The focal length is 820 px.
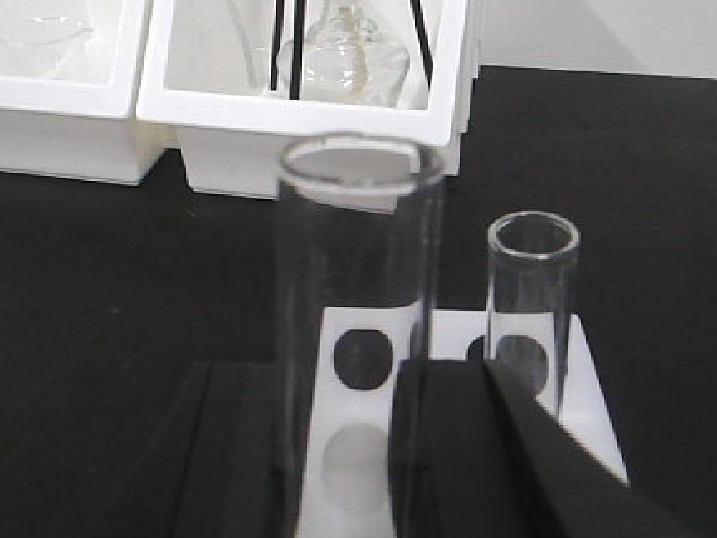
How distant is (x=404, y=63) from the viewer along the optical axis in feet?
1.576

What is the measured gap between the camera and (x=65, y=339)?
34.9 centimetres

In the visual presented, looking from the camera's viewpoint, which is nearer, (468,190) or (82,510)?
(82,510)

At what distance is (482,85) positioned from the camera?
560 millimetres

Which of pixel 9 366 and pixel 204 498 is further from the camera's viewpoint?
pixel 9 366

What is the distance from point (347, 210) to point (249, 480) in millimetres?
31

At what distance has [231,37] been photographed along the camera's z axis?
0.481 meters

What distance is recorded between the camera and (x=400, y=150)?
0.359 feet

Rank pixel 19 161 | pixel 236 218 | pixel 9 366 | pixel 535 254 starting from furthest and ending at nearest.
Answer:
1. pixel 19 161
2. pixel 236 218
3. pixel 9 366
4. pixel 535 254

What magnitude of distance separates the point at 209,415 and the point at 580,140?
0.433 metres

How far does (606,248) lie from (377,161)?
0.327m

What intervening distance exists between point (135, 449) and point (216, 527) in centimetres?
23.4

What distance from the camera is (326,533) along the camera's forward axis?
0.104m

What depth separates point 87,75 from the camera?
22.33 inches

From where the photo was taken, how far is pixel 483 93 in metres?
0.547

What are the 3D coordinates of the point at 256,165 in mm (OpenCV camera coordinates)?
(-53, -54, 421)

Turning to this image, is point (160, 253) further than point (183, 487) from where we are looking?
Yes

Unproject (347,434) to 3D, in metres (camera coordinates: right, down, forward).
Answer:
(-0.001, 0.020, 0.101)

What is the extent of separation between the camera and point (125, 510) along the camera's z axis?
8.2 centimetres

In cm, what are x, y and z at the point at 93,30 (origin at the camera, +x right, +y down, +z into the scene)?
(-19.6, -17.6, 59.4)

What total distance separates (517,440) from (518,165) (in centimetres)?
39.1

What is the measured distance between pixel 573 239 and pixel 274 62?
41.9cm

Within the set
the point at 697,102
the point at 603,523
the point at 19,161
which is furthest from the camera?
the point at 697,102
